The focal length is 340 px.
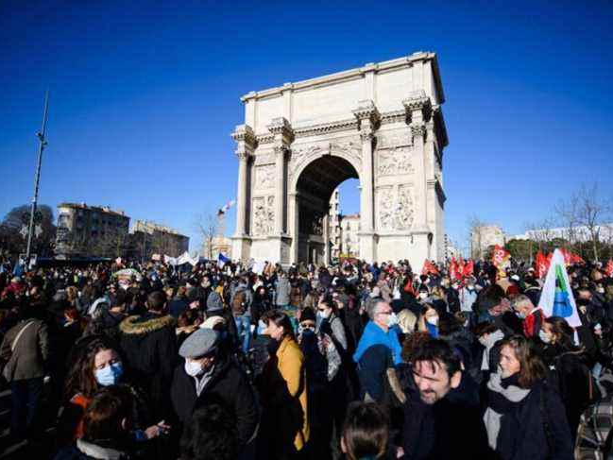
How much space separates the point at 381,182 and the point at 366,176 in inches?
50.3

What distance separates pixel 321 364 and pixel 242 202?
23205 mm

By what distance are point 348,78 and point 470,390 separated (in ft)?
90.1

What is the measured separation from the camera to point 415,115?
2289cm

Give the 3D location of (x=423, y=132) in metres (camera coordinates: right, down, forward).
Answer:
(7.88, -6.55, 22.96)

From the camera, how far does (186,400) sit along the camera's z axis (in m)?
2.98

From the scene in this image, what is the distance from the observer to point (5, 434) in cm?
480

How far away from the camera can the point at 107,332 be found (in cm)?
440

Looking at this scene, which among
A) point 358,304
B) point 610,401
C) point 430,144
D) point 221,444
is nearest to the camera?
point 221,444

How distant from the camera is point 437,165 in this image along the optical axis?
2684cm

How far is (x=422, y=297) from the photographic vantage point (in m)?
9.37

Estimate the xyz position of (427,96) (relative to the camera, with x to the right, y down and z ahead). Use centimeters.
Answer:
(803, -884, 2264)

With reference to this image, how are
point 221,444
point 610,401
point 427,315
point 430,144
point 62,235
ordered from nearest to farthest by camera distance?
point 221,444 < point 610,401 < point 427,315 < point 430,144 < point 62,235

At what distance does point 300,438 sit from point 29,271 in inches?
605

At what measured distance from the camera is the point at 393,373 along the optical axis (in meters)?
3.25

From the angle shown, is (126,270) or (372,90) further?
(372,90)

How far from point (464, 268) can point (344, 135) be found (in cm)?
1603

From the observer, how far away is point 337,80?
2697 cm

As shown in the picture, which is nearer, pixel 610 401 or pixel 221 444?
pixel 221 444

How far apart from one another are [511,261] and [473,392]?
2672 cm

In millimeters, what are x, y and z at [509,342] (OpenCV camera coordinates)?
(1674, 923, 2809)

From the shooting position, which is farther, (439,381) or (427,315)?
(427,315)

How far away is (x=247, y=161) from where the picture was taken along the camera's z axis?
2781cm
